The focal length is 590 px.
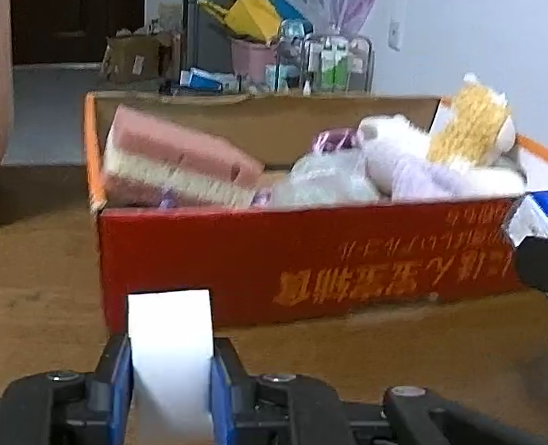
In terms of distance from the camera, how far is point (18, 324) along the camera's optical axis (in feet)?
0.945

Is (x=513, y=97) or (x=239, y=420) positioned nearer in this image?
(x=239, y=420)

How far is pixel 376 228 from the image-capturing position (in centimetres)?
30.2

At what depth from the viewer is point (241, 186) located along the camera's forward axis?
0.917 ft

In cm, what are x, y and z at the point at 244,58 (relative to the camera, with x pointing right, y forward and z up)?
(-12.3, 261.6, 74.0)

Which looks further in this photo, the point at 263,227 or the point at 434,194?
the point at 434,194

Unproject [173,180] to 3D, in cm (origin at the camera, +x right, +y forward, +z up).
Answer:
(-4.6, 27.0, 1.9)

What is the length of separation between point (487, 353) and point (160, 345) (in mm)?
227

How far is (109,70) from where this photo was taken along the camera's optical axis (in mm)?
3920

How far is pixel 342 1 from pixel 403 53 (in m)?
0.587

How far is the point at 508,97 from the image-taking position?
1.245 meters

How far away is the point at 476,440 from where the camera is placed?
8.7 centimetres

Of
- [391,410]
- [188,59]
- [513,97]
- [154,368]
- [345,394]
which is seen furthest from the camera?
[188,59]

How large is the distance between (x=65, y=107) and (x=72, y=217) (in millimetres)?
3200

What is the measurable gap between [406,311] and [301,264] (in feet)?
0.264

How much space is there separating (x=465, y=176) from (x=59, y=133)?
2806 millimetres

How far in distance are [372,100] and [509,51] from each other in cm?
87.1

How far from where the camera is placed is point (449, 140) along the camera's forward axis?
0.439 meters

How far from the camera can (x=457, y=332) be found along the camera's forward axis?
323mm

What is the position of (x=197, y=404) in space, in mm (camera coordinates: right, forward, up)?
(-17, 138, -44)

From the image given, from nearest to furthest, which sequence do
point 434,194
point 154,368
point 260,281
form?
point 154,368 < point 260,281 < point 434,194

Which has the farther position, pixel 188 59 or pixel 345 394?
pixel 188 59

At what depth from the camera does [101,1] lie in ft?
13.922
